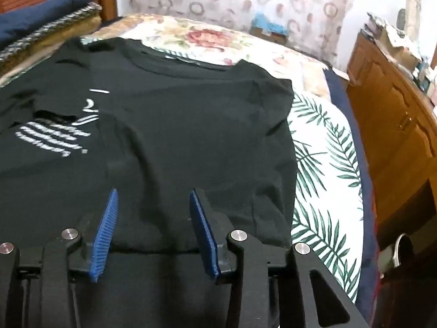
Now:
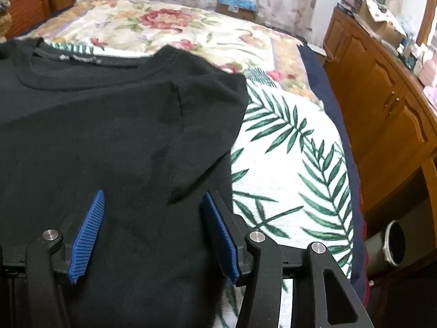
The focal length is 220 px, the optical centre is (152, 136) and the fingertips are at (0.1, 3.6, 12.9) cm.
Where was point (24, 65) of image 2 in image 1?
[138, 57]
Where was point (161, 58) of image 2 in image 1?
[239, 67]
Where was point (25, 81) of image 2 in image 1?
[146, 68]
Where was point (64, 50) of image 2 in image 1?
[165, 52]
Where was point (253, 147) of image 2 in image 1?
[297, 121]
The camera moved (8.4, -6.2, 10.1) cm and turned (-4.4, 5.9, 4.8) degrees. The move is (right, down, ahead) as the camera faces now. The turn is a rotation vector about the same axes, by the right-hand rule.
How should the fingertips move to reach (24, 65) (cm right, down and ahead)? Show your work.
In image 1: (138, 57)
Lens distortion: too large to triangulate
Estimated depth ≈ 21.0 cm
Right of the camera ≈ -14.7 cm
Down from the camera ≈ -8.1 cm
From the fingertips = (right, down, depth) − fingertips = (-14.7, -8.1, 21.0) − (0.1, 3.6, 12.9) = (-14.8, -11.7, 8.1) cm
Would closing now pinch that exact spot? no
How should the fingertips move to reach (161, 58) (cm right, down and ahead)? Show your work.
In image 1: (239, 67)
Lens distortion: too large to triangulate
Estimated depth ≈ 19.8 cm
Right of the camera ≈ 0.8 cm
Down from the camera ≈ -7.3 cm
From the fingertips = (right, down, depth) − fingertips = (0.8, -7.3, 19.8) − (0.1, 3.6, 12.9) = (0.7, -10.9, 6.9) cm
Would closing now pinch that exact spot? no
